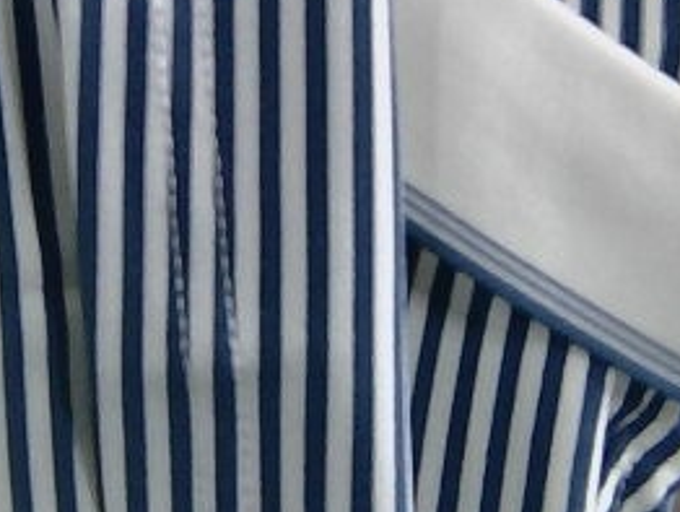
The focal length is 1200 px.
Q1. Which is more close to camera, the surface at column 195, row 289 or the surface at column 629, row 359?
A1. The surface at column 195, row 289.

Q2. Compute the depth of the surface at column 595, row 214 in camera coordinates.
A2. 7.2 inches.

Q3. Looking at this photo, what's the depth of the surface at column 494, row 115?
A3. 7.0 inches.

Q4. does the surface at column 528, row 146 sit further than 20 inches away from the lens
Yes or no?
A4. No.

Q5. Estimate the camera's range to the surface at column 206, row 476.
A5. 6.5 inches.

